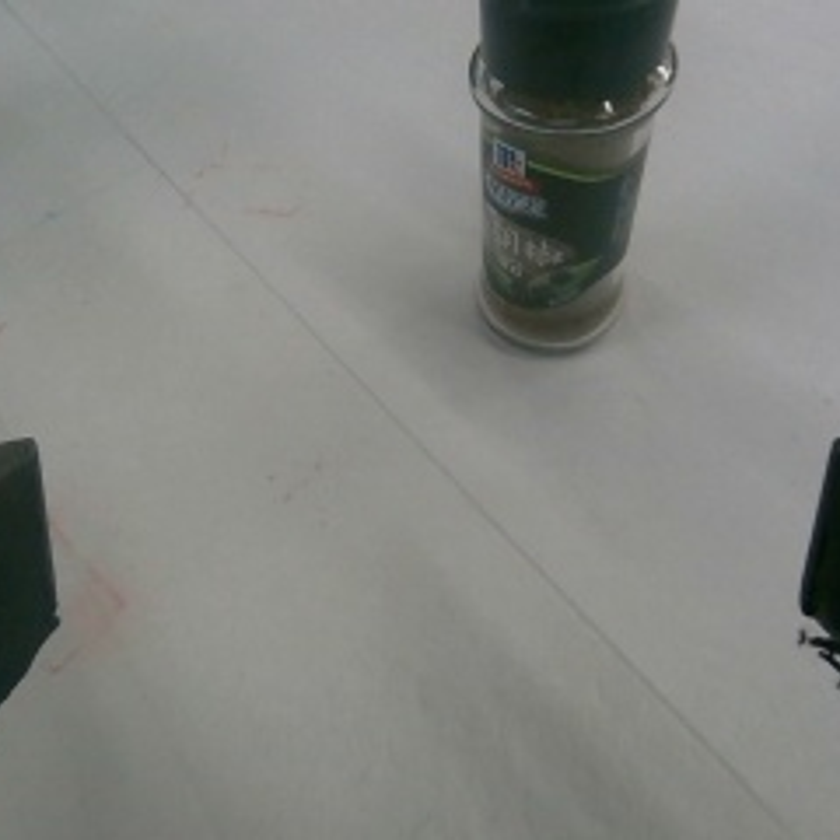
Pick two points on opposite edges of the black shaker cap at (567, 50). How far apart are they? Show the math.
Actual size ≈ 3.3 cm
Endpoints: (484, 50), (663, 50)
Size in pixels = 663 - 484 = 179 px
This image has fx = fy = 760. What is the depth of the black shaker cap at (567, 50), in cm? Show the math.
Depth = focal length * actual size / size in pixels = 760 * 3.3 / 179 = 14.0 cm
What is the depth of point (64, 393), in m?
0.230
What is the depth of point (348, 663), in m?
0.175
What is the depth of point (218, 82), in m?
0.304
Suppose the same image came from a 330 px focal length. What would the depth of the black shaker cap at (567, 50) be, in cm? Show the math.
Depth = focal length * actual size / size in pixels = 330 * 3.3 / 179 = 6.1 cm
